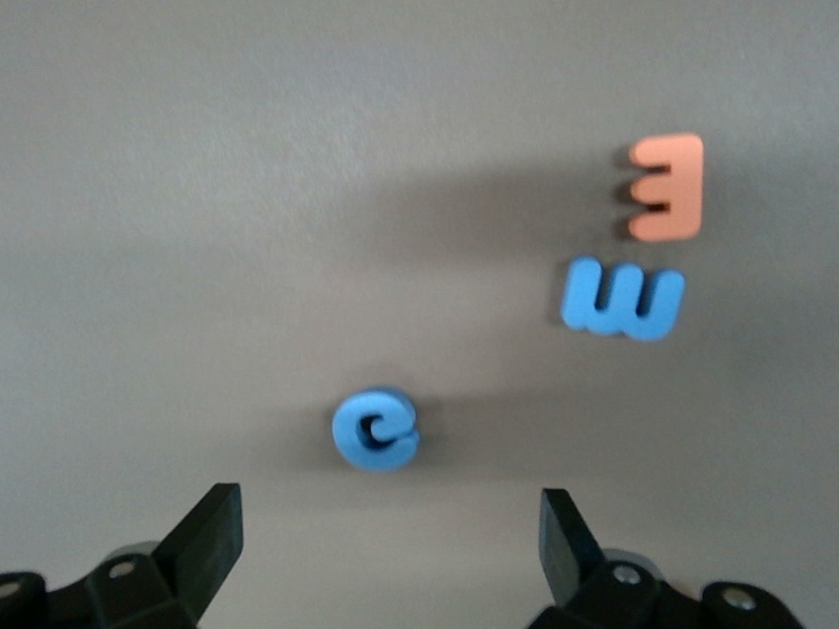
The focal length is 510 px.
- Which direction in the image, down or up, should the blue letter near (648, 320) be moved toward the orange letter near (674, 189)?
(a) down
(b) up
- b
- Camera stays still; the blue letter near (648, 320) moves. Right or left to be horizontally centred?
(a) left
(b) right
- a
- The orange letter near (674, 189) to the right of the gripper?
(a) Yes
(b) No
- a
